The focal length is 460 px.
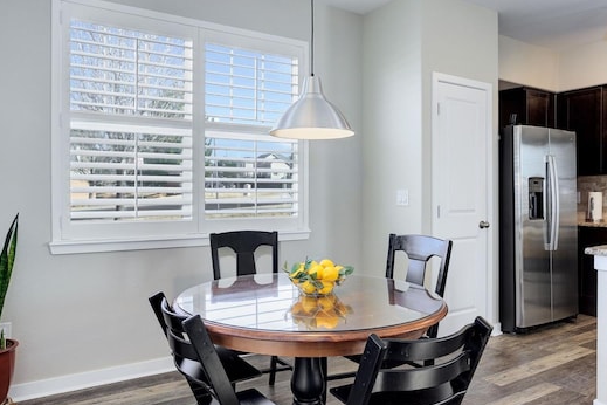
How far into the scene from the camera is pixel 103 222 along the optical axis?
2.91 m

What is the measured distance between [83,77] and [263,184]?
4.71 feet

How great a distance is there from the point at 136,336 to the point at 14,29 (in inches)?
79.8

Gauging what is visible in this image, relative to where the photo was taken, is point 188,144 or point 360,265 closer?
point 188,144

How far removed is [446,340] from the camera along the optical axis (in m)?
1.23

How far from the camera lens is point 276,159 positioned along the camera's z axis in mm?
3626

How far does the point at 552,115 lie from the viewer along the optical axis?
5.21 meters

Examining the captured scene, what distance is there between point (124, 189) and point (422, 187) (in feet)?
7.11

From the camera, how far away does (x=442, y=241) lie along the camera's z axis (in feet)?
8.59

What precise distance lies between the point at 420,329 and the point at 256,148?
2.18 m

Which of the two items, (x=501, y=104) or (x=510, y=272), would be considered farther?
(x=501, y=104)

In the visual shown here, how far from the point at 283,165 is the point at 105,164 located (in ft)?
4.40

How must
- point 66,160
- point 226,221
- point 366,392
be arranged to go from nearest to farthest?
1. point 366,392
2. point 66,160
3. point 226,221

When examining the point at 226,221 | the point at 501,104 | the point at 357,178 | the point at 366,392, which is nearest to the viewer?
the point at 366,392

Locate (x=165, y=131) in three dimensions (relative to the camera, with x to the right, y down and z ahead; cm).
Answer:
(-95, -48, 313)

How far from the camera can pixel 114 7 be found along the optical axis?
2945mm

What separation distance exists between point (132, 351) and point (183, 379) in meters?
0.39

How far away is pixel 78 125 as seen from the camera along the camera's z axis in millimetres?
2839

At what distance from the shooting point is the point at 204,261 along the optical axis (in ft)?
10.8

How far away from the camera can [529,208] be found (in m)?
4.11

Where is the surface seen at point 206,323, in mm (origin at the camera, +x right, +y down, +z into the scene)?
(-354, 441, 1658)

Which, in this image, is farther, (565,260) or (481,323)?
(565,260)

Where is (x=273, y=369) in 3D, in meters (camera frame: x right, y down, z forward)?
(-0.19, 1.02, 2.79)
